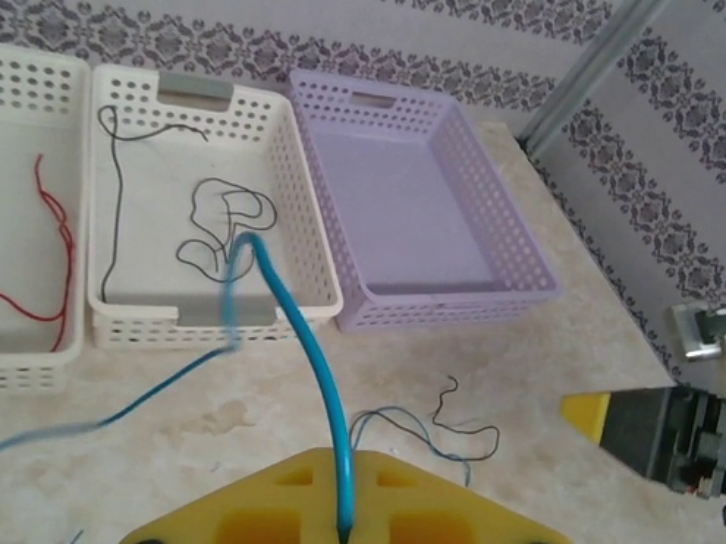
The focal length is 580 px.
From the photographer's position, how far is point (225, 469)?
464mm

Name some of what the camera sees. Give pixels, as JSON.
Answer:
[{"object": "blue cable", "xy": [308, 342]}]

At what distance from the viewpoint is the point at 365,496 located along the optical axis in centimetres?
7.6

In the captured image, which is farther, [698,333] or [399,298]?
[399,298]

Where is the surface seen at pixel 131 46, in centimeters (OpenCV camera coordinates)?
(-26.1, -25.5, 63.6)

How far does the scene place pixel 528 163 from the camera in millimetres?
949

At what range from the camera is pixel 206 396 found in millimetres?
494

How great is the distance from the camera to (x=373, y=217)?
714 millimetres

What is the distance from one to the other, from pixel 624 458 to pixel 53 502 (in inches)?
15.30

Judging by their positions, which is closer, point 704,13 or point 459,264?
point 459,264

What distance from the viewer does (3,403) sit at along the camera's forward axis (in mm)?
424

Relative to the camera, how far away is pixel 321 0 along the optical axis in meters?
0.677

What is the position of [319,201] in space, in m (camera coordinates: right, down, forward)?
(-0.047, -0.075, 0.612)

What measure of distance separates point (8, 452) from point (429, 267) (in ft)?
1.535

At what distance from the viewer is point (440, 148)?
2.714 feet

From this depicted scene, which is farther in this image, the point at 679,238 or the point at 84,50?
the point at 679,238

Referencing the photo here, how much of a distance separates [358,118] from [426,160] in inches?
4.77

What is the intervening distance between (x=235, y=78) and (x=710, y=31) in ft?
2.067
